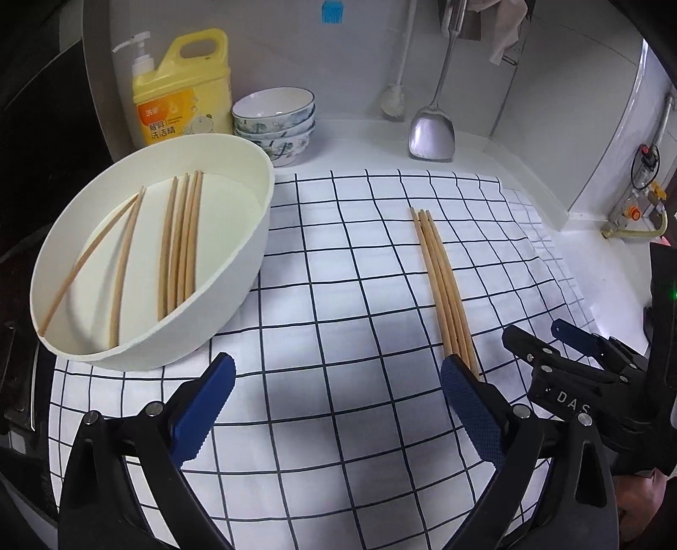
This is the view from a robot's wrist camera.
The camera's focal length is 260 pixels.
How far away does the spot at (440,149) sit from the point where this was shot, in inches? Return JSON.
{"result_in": 15}
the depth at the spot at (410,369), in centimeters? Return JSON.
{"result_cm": 20}
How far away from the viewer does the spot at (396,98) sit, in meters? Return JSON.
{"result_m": 0.36}
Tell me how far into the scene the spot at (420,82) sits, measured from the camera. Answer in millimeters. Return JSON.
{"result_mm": 347}
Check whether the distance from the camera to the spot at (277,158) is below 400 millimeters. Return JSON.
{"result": true}
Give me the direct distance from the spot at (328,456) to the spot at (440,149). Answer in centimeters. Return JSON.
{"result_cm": 46}
